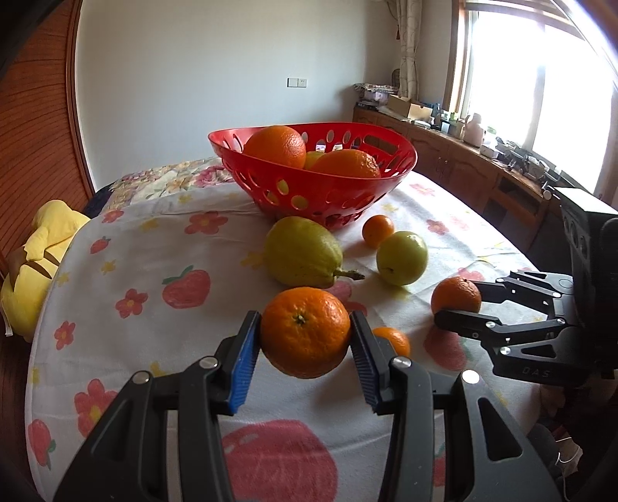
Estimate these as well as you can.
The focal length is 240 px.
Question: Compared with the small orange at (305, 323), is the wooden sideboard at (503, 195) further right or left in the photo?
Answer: right

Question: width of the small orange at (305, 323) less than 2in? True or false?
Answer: true

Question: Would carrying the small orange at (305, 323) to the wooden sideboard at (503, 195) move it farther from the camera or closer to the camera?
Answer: farther

